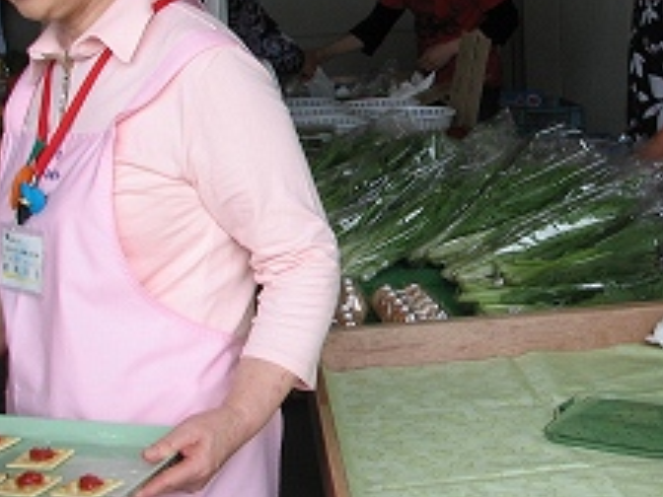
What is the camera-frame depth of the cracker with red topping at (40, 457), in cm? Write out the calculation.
Opposite edges: (6, 466), (74, 449)
Physical size across the view ≈ 8.7 cm
Apparent size = √((74 - 6)² + (466 - 449)²) = 70 px
Focal length ≈ 1360 px
Distance from the camera = focal length · physical size / apparent size = 1360 · 8.7 / 70 = 169.0 cm
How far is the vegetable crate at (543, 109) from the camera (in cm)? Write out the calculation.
Opposite edges: (501, 108), (583, 110)
Physical size across the view ≈ 33.6 cm
Apparent size = √((583 - 501)² + (110 - 108)²) = 82 px
Distance from the camera = focal length · physical size / apparent size = 1360 · 33.6 / 82 = 557.3 cm
